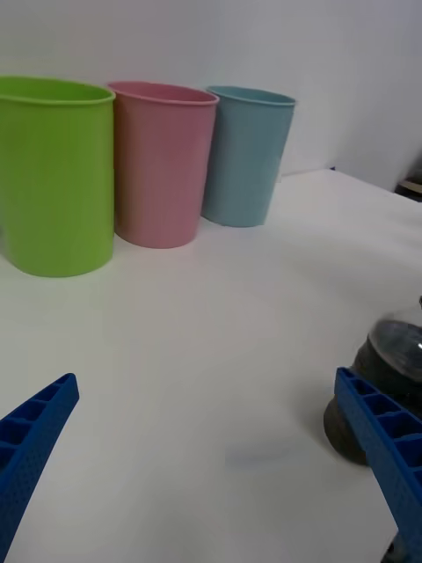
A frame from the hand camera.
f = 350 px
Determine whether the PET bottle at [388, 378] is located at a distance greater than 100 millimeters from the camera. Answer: yes
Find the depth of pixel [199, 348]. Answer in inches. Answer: about 15.8 inches
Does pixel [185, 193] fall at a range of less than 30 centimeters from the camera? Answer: no
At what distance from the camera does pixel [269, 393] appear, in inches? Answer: about 14.2 inches
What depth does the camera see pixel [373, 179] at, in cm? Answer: about 135.8 centimeters
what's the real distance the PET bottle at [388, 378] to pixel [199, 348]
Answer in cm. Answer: about 20.9 centimeters
